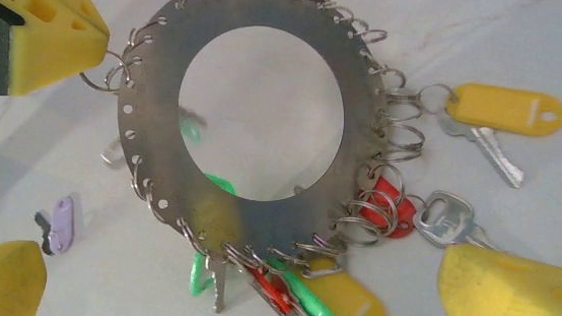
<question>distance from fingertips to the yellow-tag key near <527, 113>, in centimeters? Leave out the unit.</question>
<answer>16.8</answer>
